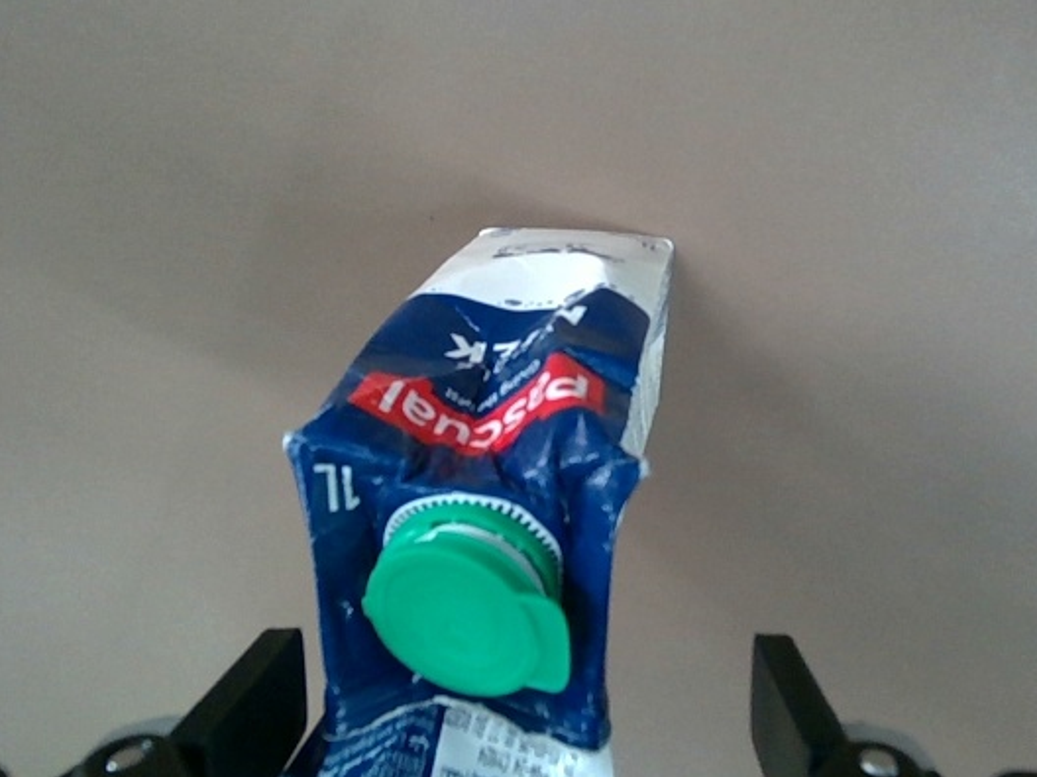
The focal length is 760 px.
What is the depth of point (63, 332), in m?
0.328
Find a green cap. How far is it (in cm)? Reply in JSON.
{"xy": [460, 599], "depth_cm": 11.6}
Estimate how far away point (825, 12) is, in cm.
25.4
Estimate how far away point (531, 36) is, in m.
0.266
